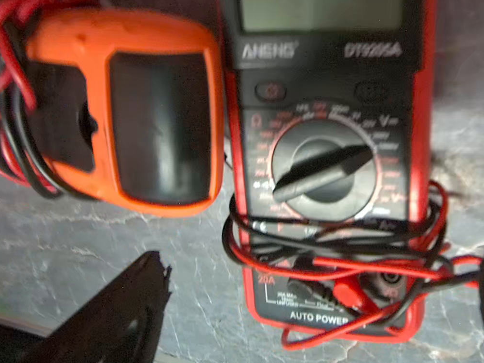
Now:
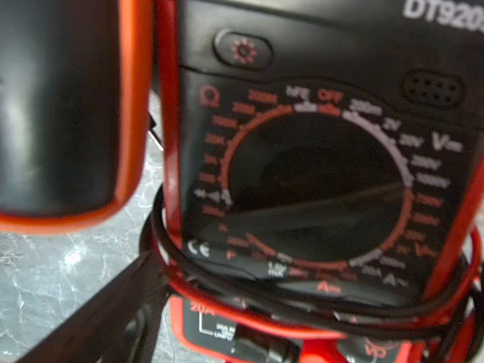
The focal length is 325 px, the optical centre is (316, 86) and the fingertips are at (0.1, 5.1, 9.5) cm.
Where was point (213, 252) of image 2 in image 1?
[268, 228]
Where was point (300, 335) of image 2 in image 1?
[331, 277]
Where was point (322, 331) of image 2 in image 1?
[344, 266]
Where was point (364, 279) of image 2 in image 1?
[367, 228]
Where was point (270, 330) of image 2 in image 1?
[310, 278]
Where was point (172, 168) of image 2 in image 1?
[240, 173]
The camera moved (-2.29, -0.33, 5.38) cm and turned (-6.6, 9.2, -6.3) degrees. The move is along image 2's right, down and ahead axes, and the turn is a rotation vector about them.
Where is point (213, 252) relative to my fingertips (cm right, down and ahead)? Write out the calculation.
Same point in image 1: (268, 228)
Lens distortion: small
With the camera's turn undone = (268, 228) rotated by (6.6, -9.2, 6.3) degrees = (203, 181)
Shift in y = 181 - 252 = -71 px
Pixels from centre = 181 - 86 = 95 px
Depth = (focal length * move down - pixels from centre * move ahead) / shift = (325 * (-0.33) - 95 * 5.38) / (-71) = (-107.25 - 511.1) / (-71) = -618.35 / (-71) = 8.7 cm
Right of the camera ≈ -2.8 cm
Down from the camera ≈ 4.2 cm
From the fingertips = (right, down, depth) - fingertips = (-2.8, 4.2, 8.7) - (0.1, 5.1, 9.5) = (-2.9, -0.9, -0.8) cm
Between the fingers? maybe
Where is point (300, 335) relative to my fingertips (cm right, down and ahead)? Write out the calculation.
Same point in image 1: (331, 277)
Lens distortion: small
With the camera's turn undone = (331, 277) rotated by (6.6, -9.2, 6.3) degrees = (261, 229)
Shift in y = 229 - 335 = -106 px
Pixels from centre = 229 - 86 = 143 px
Depth = (focal length * move down - pixels from centre * move ahead) / shift = (325 * (-0.33) - 143 * 5.38) / (-106) = (-107.25 - 769.34) / (-106) = -876.59 / (-106) = 8.3 cm
Right of the camera ≈ -0.4 cm
Down from the camera ≈ 5.9 cm
From the fingertips = (right, down, depth) - fingertips = (-0.4, 5.9, 8.3) - (0.1, 5.1, 9.5) = (-0.5, 0.8, -1.2) cm
Between the fingers? yes
